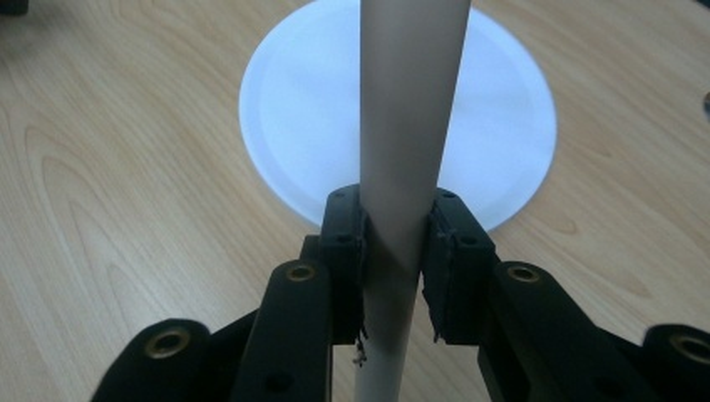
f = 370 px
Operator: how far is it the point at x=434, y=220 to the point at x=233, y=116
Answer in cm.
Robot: Around 19.6 centimetres.
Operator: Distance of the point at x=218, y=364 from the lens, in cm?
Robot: Around 6.2 centimetres.
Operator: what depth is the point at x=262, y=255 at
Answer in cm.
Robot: Around 20.8 centimetres.
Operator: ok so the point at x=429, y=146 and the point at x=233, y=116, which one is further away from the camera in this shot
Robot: The point at x=233, y=116.
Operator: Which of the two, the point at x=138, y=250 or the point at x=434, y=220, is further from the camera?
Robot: The point at x=138, y=250.
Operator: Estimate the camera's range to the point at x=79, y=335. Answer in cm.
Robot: Around 18.7 centimetres.
